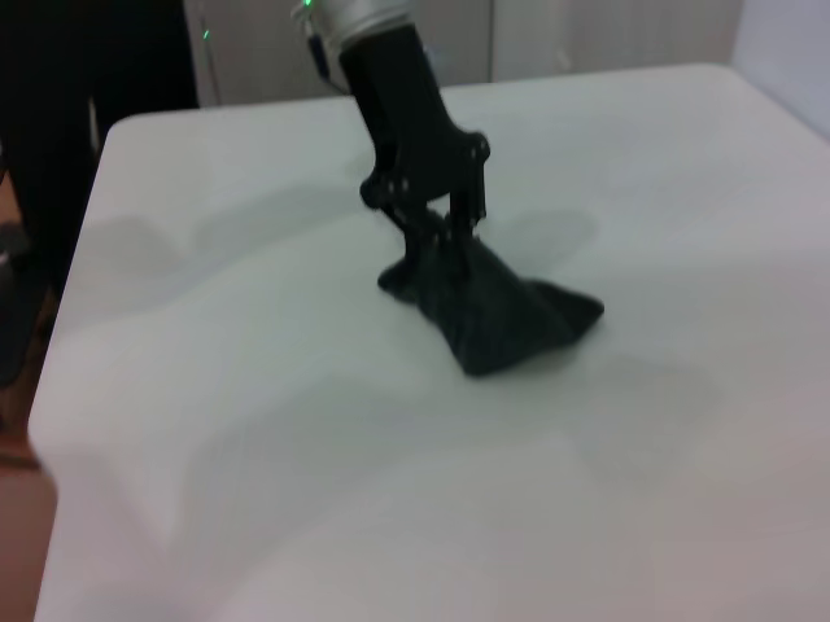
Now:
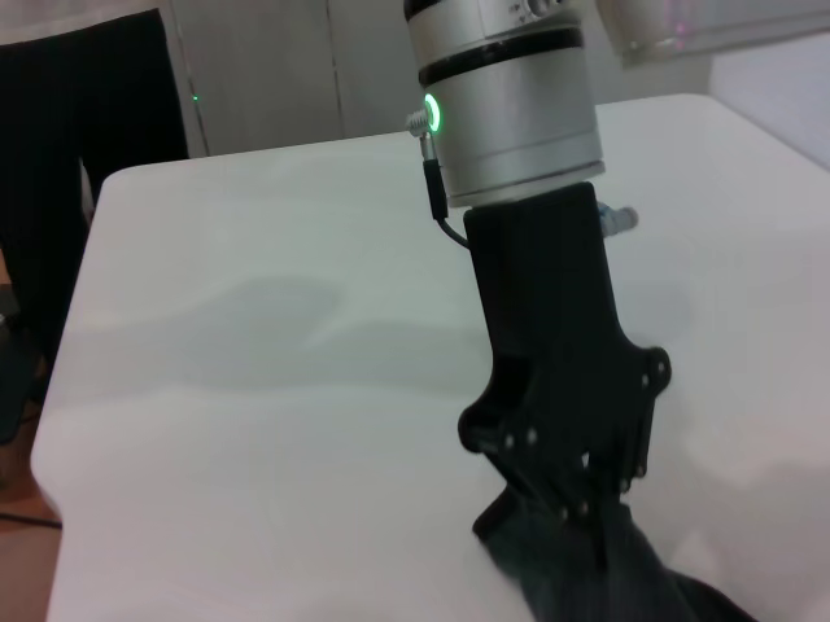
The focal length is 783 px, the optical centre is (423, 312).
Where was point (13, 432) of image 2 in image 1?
[15, 374]
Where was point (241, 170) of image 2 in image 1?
[247, 125]
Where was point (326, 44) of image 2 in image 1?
out of view
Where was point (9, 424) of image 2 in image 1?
[11, 366]
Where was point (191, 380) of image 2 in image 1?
[189, 343]
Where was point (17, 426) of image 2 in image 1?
[19, 369]
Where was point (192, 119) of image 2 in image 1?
[200, 64]
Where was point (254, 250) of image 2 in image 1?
[257, 211]
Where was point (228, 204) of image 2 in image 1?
[233, 161]
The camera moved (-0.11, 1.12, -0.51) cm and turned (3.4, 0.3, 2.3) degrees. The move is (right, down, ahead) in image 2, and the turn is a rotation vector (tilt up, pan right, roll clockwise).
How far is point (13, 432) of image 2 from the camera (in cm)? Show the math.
Match in image 1: (15, 374)
Lens distortion: small
Corrected for the turn = (15, 374) rotated by (-3.4, -0.3, -2.3) degrees = (11, 438)
Disparity in y = 438 − 432 = 6 px, too small to triangulate
Estimated depth ≈ 137.3 cm
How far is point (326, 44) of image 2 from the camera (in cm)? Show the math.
Match in image 1: out of view, so can't triangulate
Estimated depth ≈ 166.9 cm
